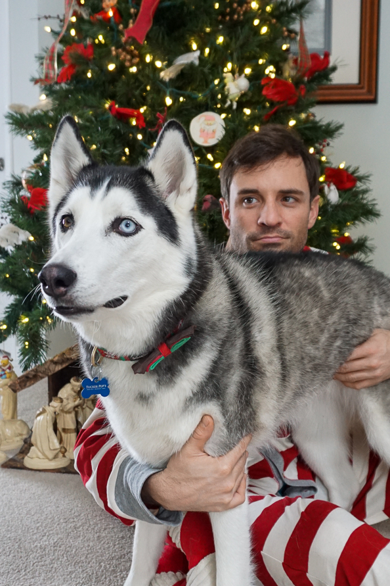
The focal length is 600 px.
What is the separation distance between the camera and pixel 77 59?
7.95 ft

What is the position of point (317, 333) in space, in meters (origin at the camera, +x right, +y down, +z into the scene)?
(0.27, 0.09, 1.32)

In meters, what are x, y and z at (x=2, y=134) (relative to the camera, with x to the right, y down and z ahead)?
(-1.27, -1.04, 4.08)

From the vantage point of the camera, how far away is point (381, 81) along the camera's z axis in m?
3.21

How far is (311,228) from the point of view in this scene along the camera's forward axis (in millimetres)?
2330

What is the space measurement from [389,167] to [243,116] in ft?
4.24

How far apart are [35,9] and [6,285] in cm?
185

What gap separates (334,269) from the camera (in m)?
1.41

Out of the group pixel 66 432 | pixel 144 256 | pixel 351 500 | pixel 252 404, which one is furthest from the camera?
pixel 66 432

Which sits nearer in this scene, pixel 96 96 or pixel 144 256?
pixel 144 256

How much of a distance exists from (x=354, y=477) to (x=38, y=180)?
1.63 m

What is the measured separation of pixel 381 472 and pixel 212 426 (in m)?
0.74

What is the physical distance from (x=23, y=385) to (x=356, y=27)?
243 centimetres

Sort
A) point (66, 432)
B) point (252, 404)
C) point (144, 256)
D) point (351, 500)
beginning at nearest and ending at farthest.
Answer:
1. point (144, 256)
2. point (252, 404)
3. point (351, 500)
4. point (66, 432)

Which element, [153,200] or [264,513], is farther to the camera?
[264,513]

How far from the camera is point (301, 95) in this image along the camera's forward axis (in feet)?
8.17

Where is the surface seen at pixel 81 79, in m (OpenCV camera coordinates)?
(-0.46, -0.86, 2.51)

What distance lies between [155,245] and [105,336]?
7.7 inches

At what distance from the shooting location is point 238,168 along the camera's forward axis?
1.72 meters

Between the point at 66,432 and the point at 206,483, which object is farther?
the point at 66,432

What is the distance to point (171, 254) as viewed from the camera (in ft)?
3.46

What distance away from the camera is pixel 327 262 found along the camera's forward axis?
142 centimetres

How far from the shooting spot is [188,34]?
2.44 meters
